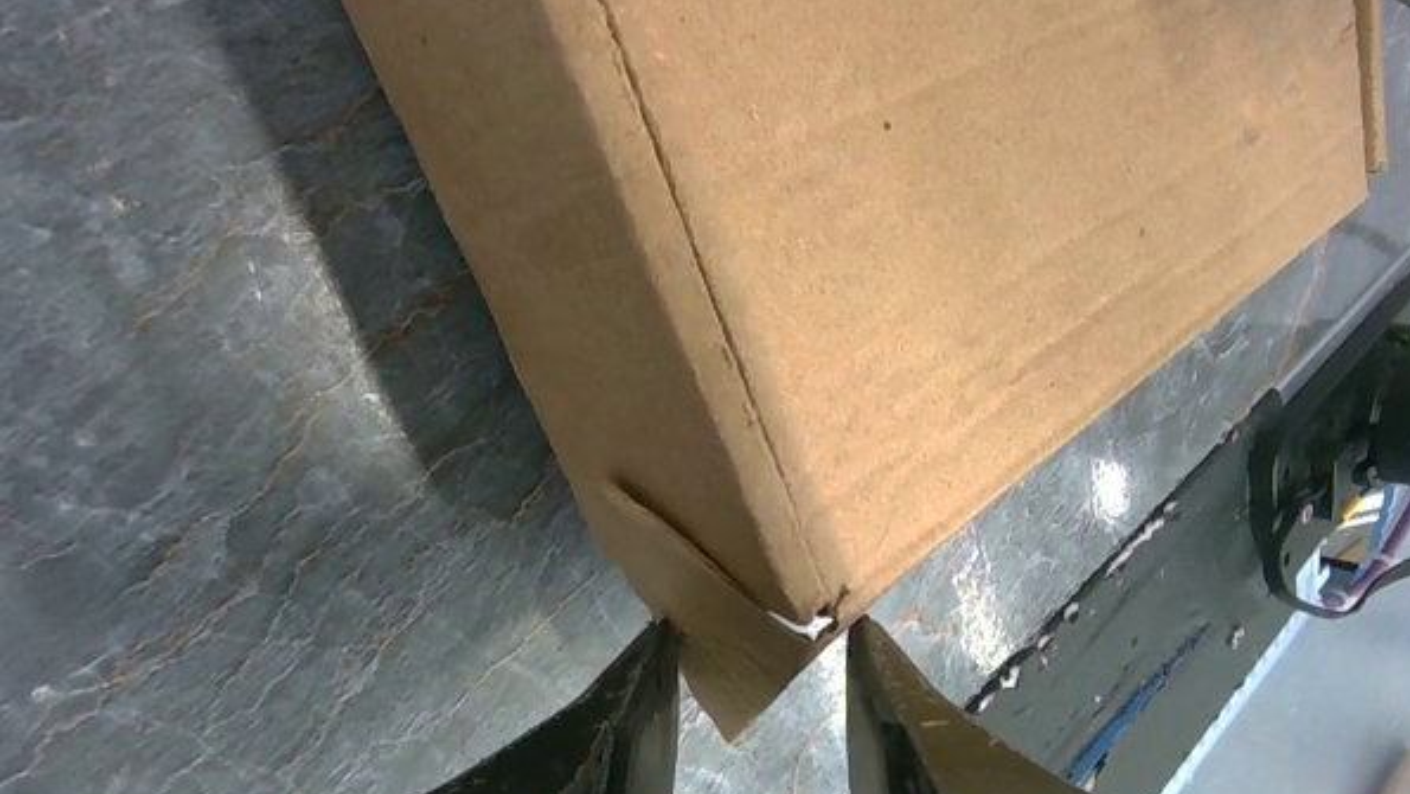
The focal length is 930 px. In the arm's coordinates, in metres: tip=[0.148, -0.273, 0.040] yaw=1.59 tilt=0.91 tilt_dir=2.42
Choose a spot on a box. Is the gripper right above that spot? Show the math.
Box: pixel (823, 231)
Where the gripper would land: (644, 596)
Gap right in the picture: about -0.012 m (measured parallel to the ground, though from here the point appears right of the landing spot)
Gap up in the picture: about 0.061 m
Picture right, in the arm's axes = (cos(yaw), sin(yaw)) = (cos(1.59), sin(1.59)) = (-0.019, 1.000)
Picture up, in the arm's axes = (-sin(yaw), cos(yaw)) = (-1.000, -0.019)
Move = gap right * picture right + gap up * picture up = -0.012 * (-0.019, 1.000) + 0.061 * (-1.000, -0.019) = (-0.061, -0.013) m
New position = tip + move = (0.148, -0.273) + (-0.061, -0.013) = (0.087, -0.286) m
Length of the move = sqrt((-0.061)^2 + (-0.013)^2) = 0.062 m
Lined up (within 0.02 m)? 0.062 >= 0.02, so no
